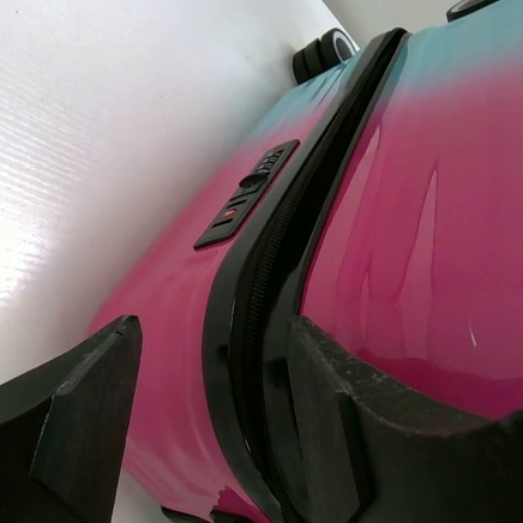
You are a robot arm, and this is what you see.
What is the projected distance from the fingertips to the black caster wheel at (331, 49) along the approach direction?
33.7 centimeters.
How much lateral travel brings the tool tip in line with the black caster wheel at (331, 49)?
Right 9.8 centimeters.
